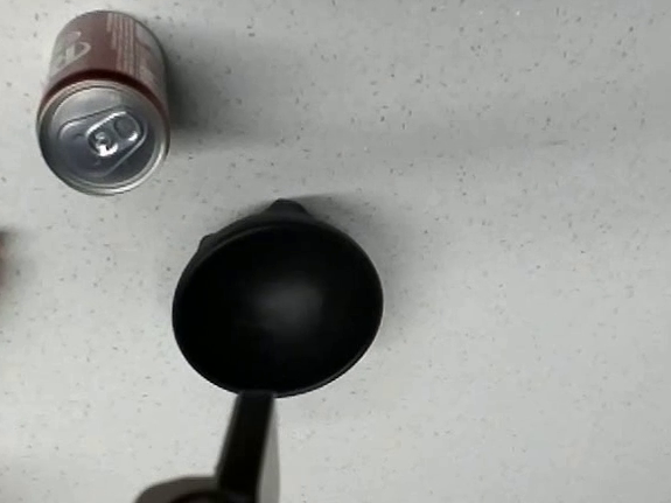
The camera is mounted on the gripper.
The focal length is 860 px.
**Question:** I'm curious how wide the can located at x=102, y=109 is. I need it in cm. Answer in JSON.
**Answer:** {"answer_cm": 5.0}

